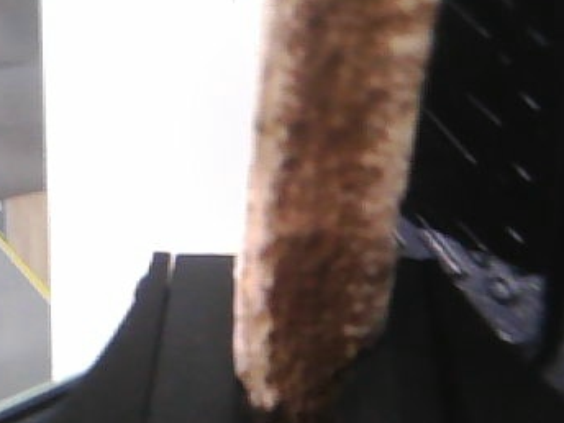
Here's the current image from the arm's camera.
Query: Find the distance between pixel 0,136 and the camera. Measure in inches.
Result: Depth: 51.2 in.
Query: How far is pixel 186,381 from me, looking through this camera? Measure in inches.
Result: It's about 3.5 in away.
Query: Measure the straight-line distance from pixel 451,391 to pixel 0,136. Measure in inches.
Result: roughly 51.6 in
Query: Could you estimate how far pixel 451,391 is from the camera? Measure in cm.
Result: Its depth is about 8.7 cm.
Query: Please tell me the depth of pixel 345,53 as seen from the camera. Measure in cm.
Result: I'd say 7.3 cm.
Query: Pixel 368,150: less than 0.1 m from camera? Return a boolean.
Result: True
